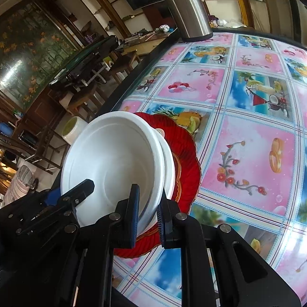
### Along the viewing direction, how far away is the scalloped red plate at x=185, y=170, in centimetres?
The scalloped red plate at x=185, y=170 sits about 15.8 cm away.

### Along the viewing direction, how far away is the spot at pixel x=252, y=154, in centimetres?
The spot at pixel x=252, y=154 sits about 16.8 cm away.

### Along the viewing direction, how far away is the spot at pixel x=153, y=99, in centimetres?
The spot at pixel x=153, y=99 sits about 29.6 cm away.

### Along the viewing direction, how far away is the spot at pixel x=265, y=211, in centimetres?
The spot at pixel x=265, y=211 sits about 12.8 cm away.

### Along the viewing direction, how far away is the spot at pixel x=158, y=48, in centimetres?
The spot at pixel x=158, y=48 sits about 45.0 cm away.

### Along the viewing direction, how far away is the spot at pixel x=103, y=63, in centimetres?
The spot at pixel x=103, y=63 sits about 167.5 cm away.

